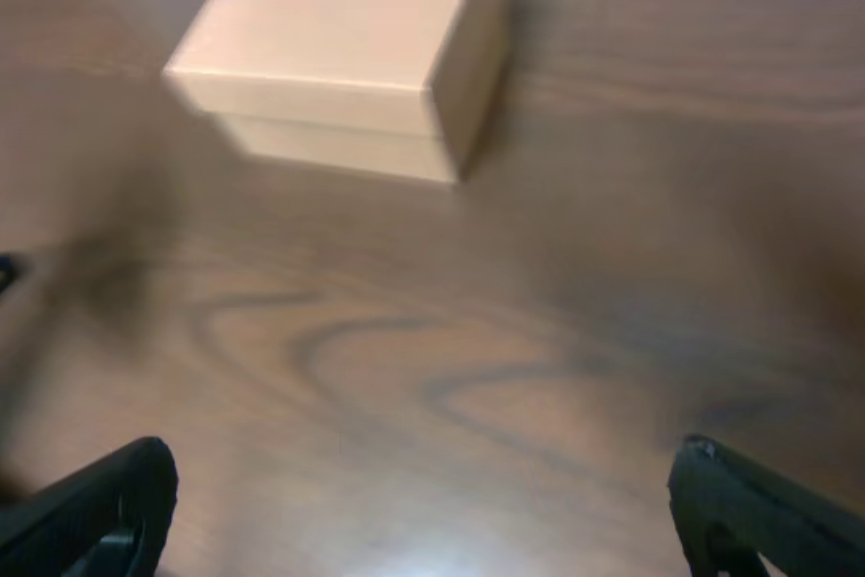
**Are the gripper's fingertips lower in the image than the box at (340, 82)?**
yes

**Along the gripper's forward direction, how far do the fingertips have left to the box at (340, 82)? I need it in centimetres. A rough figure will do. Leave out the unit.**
25

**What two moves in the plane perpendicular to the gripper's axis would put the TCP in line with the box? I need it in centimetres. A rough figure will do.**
5 left and 5 up

